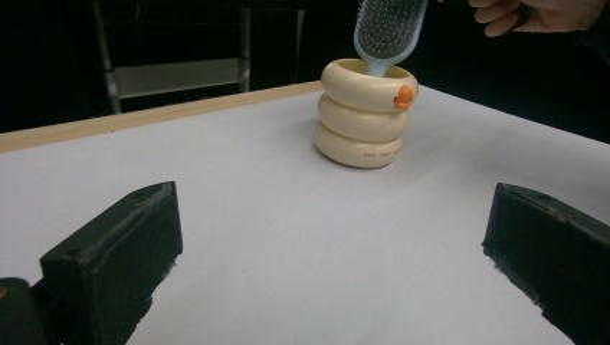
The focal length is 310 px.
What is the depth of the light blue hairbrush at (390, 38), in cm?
32.0
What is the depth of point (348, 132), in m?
0.321
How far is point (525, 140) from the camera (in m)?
0.483
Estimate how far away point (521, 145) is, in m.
0.463
